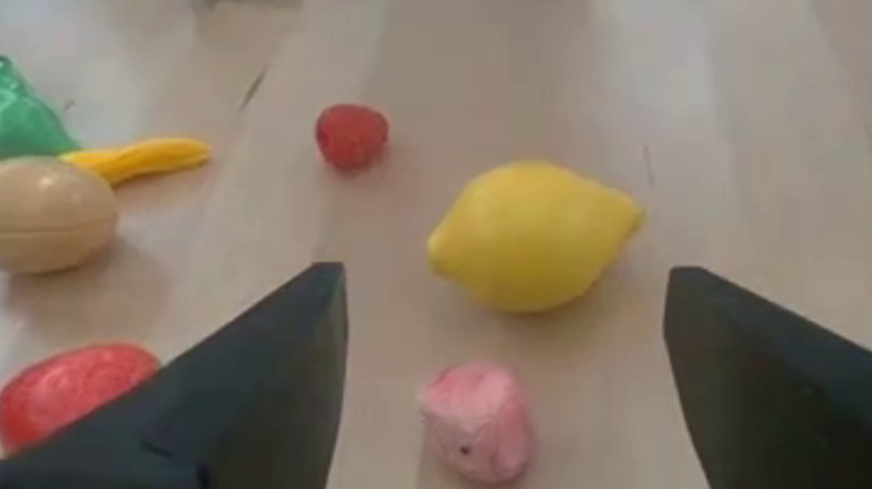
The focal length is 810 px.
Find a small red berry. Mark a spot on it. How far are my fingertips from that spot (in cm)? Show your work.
Where the fingertips would meet: at (506, 323), depth ≈ 10.9 cm
Small red berry: at (352, 134), depth ≈ 29.7 cm
Forward = object depth - fingertip depth = 29.7 - 10.9 = 18.8 cm
Right of the fingertips ≈ -3.9 cm
Down from the fingertips ≈ -3.8 cm
Straight-line distance = sqrt(forward^2 + right^2 + down^2) = sqrt(18.8^2 + (-3.9)^2 + (-3.8)^2) = 19.6 cm
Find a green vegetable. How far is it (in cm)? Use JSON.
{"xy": [1, 107], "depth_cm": 32.4}
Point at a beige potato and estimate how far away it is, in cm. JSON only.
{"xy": [33, 208], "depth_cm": 26.3}
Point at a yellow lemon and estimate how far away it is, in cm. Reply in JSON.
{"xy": [534, 233], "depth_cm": 22.0}
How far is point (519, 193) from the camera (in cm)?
22.5
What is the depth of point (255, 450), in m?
0.070
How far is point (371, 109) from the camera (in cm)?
30.6
